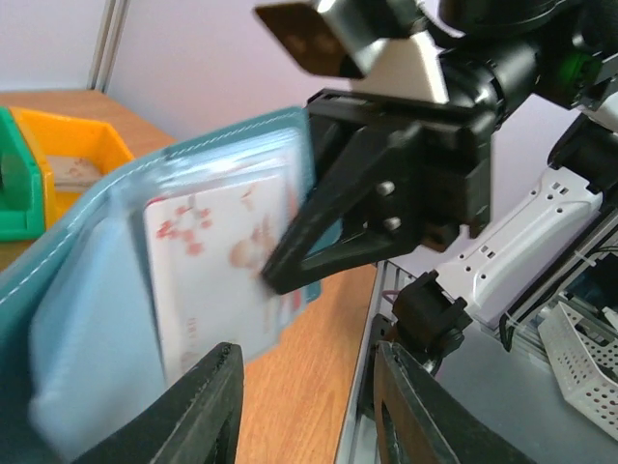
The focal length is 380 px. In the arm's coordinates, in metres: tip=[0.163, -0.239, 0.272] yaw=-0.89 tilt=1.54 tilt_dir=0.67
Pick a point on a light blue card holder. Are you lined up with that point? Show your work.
Light blue card holder: pixel (75, 295)
Where the gripper would land if it went straight down: below the picture
Gap right in the picture ~ -0.060 m
Gap up in the picture ~ 0.006 m
Picture right, in the arm's axes = (cos(yaw), sin(yaw)) = (cos(-0.89), sin(-0.89)) = (0.629, -0.777)
Picture up, in the arm's axes = (-sin(yaw), cos(yaw)) = (0.777, 0.629)
Move = gap right * picture right + gap up * picture up = -0.060 * (0.629, -0.777) + 0.006 * (0.777, 0.629) = (-0.033, 0.050) m
Goal = tip + move = (0.163, -0.239) + (-0.033, 0.050) = (0.130, -0.189) m
Distance to move = sqrt((-0.033)**2 + 0.050**2) = 0.060 m
Lined up (within 0.02 m)? 0.060 >= 0.02, so no
